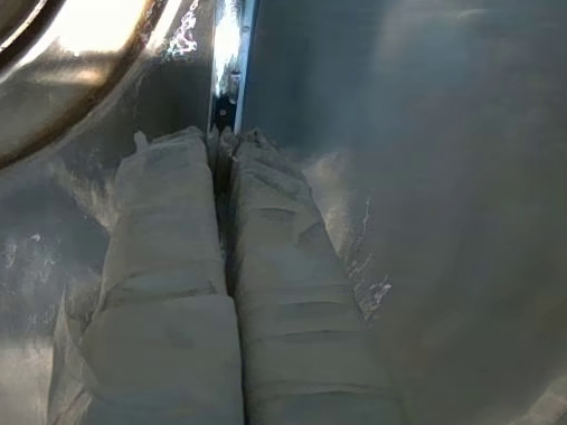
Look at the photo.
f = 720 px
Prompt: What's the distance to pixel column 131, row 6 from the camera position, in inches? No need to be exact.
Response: 5 inches.

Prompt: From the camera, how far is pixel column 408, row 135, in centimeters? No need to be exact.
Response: 15 centimeters.

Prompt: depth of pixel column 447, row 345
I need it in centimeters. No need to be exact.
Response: 18 centimeters.

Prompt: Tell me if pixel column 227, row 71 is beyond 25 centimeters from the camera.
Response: No.

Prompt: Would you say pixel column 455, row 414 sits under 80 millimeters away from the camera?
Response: No.

